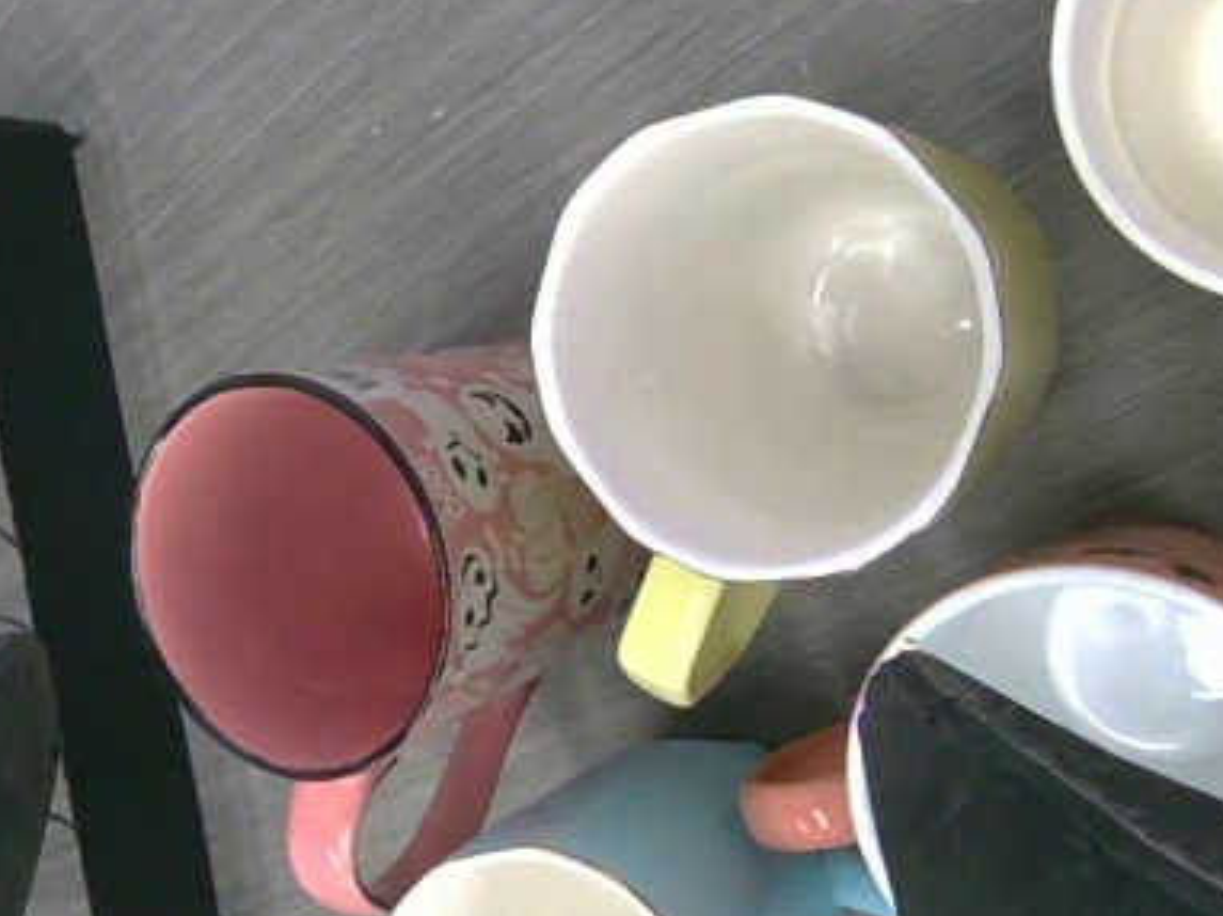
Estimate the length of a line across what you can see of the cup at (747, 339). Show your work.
True size ≈ 8.2 cm
Edges: (609, 157), (900, 540)
Size in the image = sqrt((900 - 609)^2 + (540 - 157)^2) = 481 px
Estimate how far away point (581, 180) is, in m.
0.369
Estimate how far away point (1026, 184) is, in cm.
31.3
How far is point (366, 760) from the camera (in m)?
0.287
